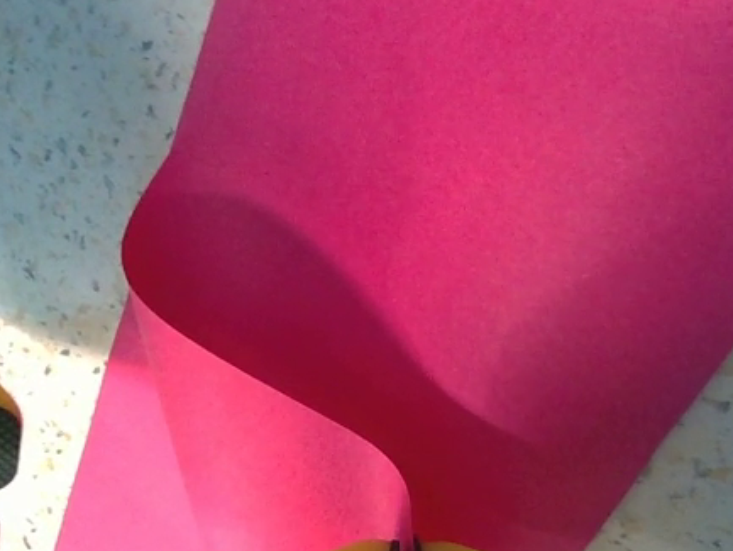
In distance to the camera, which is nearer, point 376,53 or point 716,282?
point 716,282

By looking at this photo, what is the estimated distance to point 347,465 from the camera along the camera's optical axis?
4.41 inches

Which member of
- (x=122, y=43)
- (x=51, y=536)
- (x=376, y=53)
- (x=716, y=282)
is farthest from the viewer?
(x=51, y=536)

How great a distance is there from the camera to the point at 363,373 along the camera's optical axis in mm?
110

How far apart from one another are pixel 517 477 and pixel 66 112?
111mm

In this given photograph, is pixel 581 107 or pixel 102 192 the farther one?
pixel 102 192

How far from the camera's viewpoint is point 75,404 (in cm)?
14.7

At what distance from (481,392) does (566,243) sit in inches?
1.02

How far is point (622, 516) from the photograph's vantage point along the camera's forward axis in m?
0.09

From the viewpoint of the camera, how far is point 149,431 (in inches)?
5.38

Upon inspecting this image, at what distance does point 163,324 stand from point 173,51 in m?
0.05

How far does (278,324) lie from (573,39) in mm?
65

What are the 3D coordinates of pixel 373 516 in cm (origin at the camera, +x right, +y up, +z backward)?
(0.1, -4.1, -11.0)

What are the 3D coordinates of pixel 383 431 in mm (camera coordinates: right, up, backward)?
(3, -26, -109)

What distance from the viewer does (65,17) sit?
13.5 cm

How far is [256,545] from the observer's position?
0.409 ft

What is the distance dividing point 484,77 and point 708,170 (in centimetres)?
3.3

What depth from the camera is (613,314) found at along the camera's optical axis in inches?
3.51

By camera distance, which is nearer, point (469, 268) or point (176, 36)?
point (469, 268)

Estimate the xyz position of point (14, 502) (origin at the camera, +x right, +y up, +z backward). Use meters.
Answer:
(-0.087, -0.056, -0.163)

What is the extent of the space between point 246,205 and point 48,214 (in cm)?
5.3

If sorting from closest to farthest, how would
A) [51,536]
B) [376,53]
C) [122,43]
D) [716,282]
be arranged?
[716,282] → [376,53] → [122,43] → [51,536]

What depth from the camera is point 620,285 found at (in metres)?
0.09
